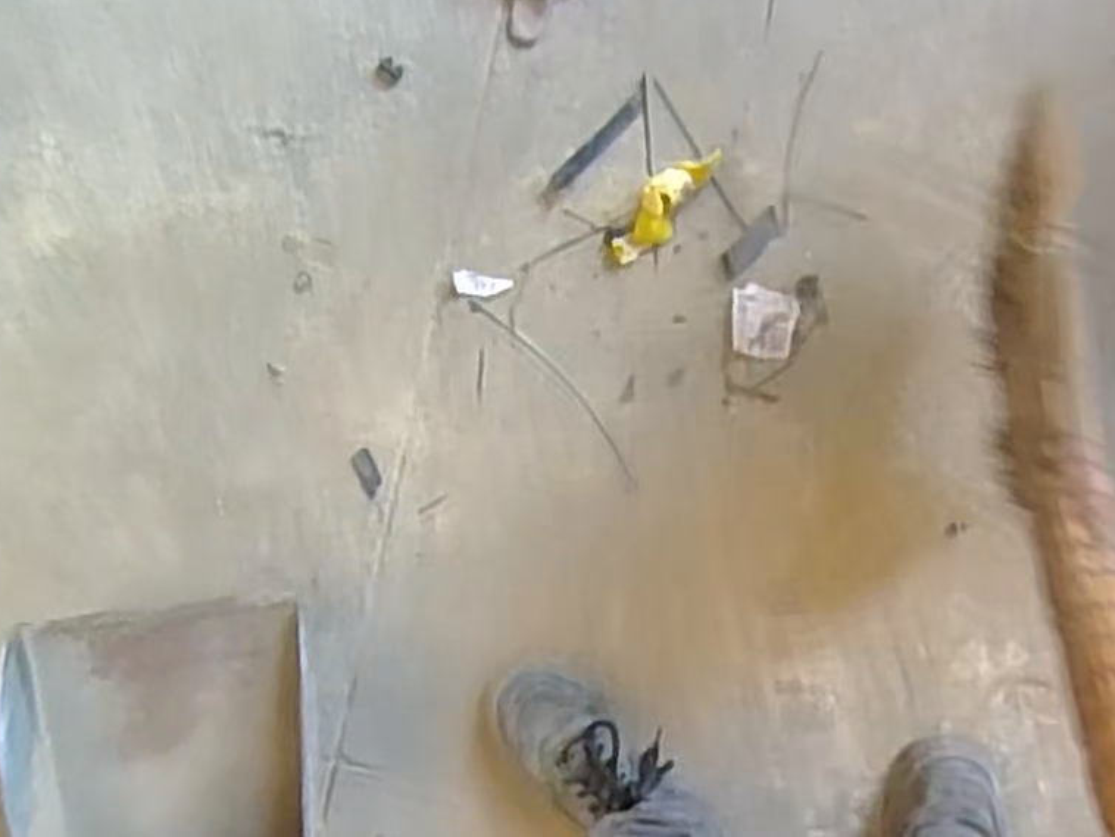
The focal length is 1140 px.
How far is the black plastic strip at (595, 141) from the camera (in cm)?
107.0
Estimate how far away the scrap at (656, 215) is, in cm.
105.7
